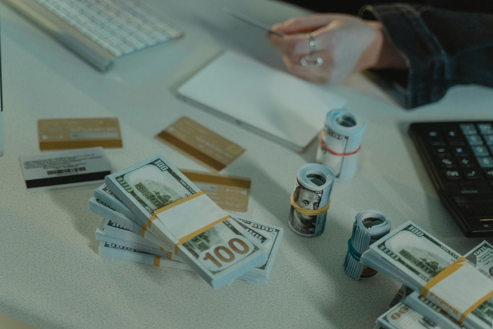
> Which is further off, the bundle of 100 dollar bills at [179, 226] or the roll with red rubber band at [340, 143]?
the roll with red rubber band
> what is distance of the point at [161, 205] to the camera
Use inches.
around 22.6 in
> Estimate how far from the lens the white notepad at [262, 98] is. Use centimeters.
around 77.9 cm
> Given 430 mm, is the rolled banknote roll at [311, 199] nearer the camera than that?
no
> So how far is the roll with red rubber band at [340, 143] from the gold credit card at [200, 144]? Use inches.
around 6.0 in
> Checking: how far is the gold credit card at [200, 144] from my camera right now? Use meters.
around 0.717 m
